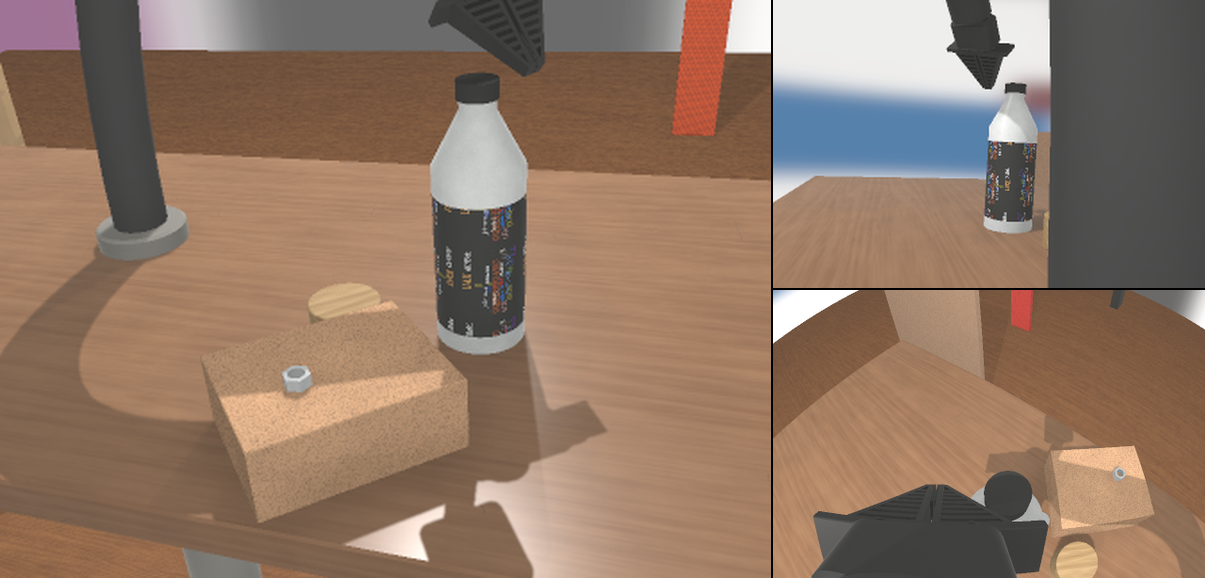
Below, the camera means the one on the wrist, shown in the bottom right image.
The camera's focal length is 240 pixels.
Would the box remain out ahead of the end effector after it moves 7 cm forward?
1: Yes
2: No

1

Would the nut remain out ahead of the end effector after it moves 20 cm forward?
1: Yes
2: No

2

Would the cylinder remain out ahead of the end effector after it moves 5.2 cm forward?
1: Yes
2: No

1

